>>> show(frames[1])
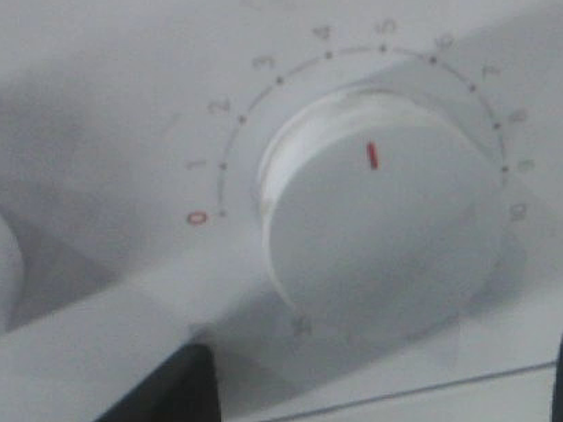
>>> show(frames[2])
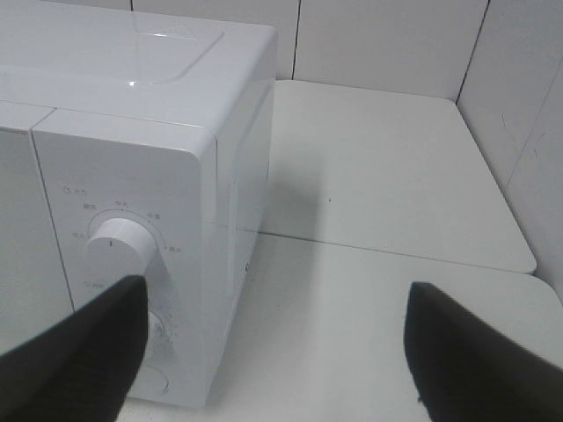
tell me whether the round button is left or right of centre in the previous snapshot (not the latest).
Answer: right
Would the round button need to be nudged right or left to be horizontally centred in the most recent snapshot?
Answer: right
